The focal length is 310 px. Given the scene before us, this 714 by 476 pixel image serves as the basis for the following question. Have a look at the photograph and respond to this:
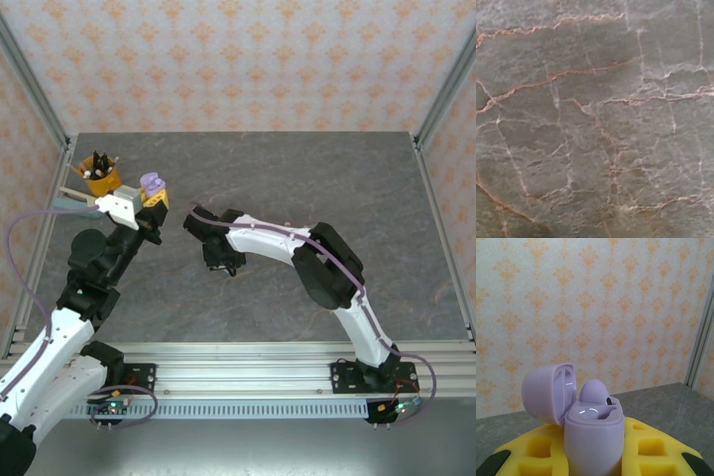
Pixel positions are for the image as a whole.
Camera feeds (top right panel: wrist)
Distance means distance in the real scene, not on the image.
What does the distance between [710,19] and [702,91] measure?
0.018m

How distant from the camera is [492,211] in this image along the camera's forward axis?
8.5 centimetres

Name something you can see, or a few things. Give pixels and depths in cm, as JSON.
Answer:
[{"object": "grey marbled table", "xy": [562, 91], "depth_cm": 8.1}]

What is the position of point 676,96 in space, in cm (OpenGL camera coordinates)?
(2.1, 0.6, -8.4)

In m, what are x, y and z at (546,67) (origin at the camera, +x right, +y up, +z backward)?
(-0.012, 0.013, -0.080)

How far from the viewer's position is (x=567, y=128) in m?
0.083

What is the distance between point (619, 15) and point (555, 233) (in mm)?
62

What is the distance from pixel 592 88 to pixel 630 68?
0.036 feet

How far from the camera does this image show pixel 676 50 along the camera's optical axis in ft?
0.271

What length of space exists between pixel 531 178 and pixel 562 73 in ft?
0.098

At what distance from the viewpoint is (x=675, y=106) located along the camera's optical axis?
8.5 centimetres

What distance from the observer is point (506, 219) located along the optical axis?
86mm

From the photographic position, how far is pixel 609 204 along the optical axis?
0.088m

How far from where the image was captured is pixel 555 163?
84 millimetres

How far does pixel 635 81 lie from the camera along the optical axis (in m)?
0.083
